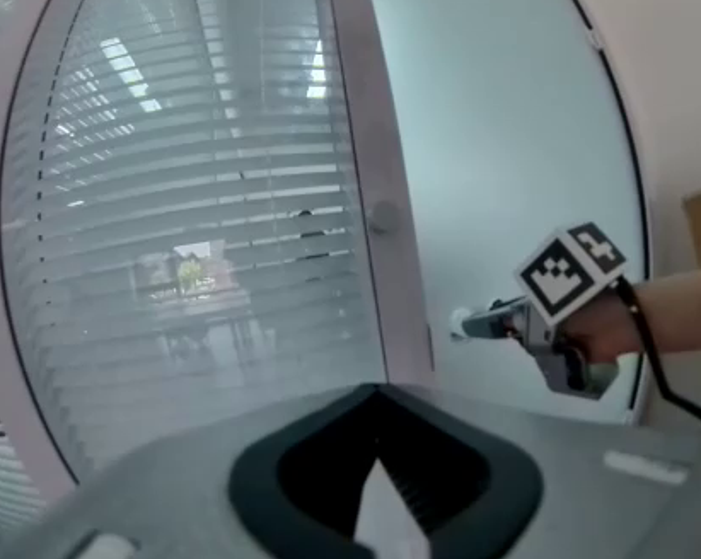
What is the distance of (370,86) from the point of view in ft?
0.736

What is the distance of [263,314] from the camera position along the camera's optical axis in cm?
22.5

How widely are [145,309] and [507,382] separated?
0.463m

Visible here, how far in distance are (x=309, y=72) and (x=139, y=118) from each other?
170 mm

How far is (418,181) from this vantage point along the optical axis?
10.84 inches

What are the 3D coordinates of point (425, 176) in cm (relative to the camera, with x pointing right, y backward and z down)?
(8.7, -27.7, -12.0)

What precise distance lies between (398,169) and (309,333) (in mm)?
182

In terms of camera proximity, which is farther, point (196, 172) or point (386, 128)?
point (386, 128)

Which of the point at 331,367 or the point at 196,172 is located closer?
the point at 196,172

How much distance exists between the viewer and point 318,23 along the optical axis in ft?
0.664

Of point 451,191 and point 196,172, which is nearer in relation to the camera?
point 196,172

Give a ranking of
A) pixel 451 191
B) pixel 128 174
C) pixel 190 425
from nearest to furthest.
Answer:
1. pixel 128 174
2. pixel 190 425
3. pixel 451 191

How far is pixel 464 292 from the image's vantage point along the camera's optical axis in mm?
306

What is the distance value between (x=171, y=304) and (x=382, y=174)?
23.0 cm

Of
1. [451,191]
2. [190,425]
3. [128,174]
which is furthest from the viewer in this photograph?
[451,191]

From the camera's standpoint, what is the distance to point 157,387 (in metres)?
0.202

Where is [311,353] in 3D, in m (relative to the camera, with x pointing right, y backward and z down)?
(-0.037, -0.241, 0.071)

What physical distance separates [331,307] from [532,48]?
0.622m

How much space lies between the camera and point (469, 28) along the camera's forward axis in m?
0.278

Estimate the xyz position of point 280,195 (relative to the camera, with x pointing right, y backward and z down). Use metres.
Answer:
(-0.063, -0.218, -0.075)

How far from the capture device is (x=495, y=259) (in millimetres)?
314

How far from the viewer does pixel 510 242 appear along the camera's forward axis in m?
0.321

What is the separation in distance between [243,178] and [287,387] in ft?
0.652
